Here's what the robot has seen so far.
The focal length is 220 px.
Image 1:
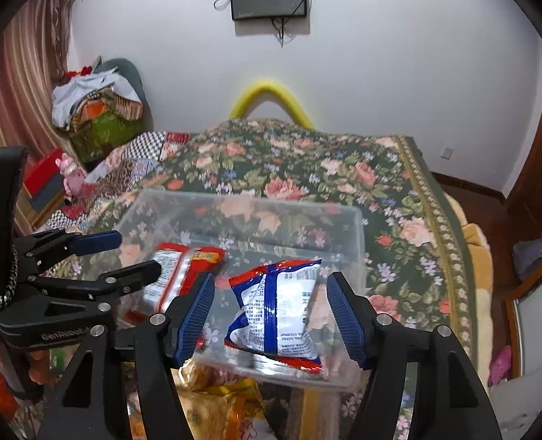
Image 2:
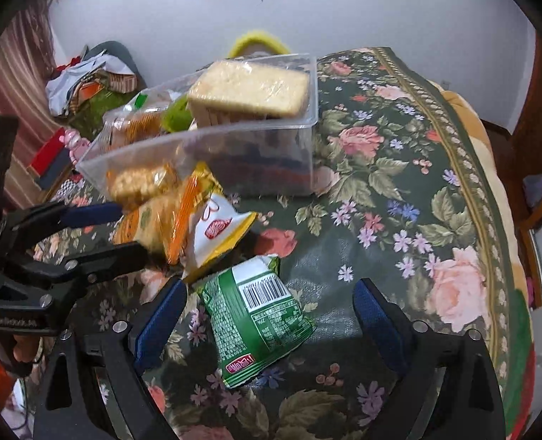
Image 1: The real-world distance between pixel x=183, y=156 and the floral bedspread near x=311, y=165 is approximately 279 mm.
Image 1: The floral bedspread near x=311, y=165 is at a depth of 395 mm.
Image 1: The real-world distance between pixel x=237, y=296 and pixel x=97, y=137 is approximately 1484 mm.
